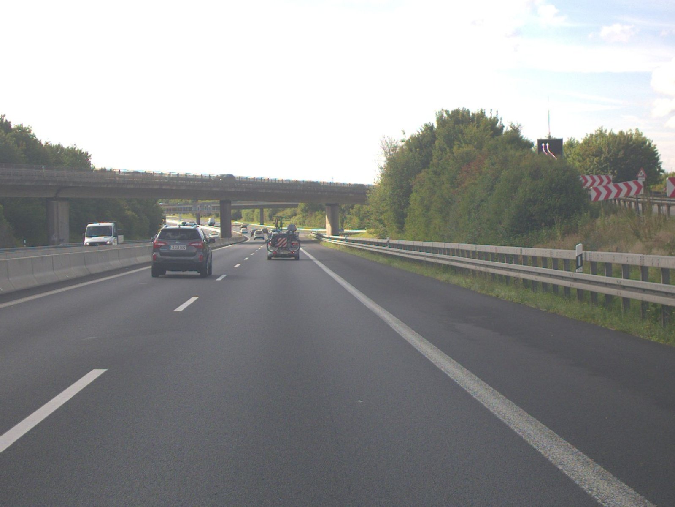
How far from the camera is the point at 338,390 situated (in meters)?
13.8

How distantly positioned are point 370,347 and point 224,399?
20.1 ft

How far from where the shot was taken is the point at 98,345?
18.9m

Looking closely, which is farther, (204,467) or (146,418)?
(146,418)

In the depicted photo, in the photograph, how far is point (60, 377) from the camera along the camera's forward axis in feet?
48.9

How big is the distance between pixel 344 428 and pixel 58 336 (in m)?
10.0

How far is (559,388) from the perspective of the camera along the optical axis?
47.0 feet

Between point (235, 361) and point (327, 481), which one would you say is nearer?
point (327, 481)

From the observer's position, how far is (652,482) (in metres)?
8.92

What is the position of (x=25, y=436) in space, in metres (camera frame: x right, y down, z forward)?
(-2.30, 1.34, 10.65)

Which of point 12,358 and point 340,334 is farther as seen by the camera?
point 340,334

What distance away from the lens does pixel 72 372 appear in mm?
15273

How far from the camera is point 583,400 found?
44.2 feet

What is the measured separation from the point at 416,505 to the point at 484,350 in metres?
10.9

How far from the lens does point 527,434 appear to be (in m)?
11.0

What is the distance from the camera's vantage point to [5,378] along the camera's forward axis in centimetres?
1460

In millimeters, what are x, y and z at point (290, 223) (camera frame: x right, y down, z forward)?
(-2624, -1661, 79916)

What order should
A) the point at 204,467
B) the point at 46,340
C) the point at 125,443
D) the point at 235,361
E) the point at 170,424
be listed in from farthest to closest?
the point at 46,340
the point at 235,361
the point at 170,424
the point at 125,443
the point at 204,467

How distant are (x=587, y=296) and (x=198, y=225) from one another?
735 inches

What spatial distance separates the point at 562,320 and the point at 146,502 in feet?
57.5

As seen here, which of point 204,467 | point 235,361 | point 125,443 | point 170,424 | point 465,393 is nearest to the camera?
point 204,467

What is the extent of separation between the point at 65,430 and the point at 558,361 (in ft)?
26.0

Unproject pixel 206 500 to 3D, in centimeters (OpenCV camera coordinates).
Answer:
(-76, 142, 837)
